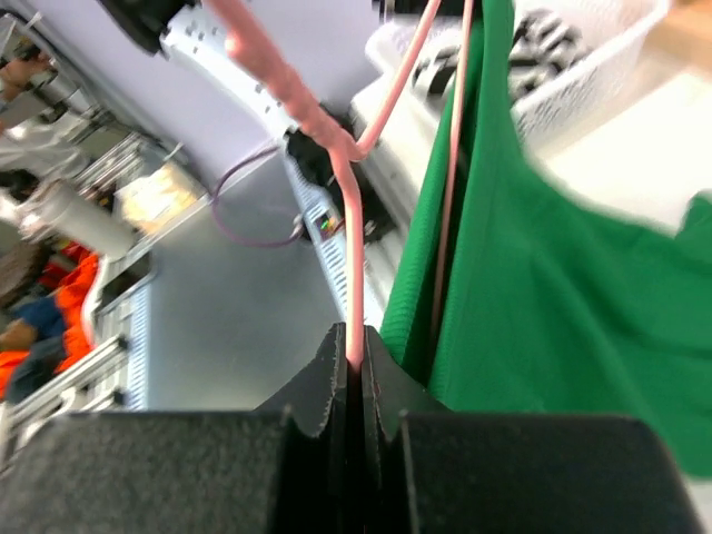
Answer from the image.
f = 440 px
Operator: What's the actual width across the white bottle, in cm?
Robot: 8.4
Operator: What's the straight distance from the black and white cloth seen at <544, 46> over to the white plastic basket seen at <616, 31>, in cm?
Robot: 8.5
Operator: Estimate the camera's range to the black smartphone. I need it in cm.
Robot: 85.8
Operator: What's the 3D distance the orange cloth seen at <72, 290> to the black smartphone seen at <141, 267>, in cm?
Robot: 34.6
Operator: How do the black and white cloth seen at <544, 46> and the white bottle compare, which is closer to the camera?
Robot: black and white cloth
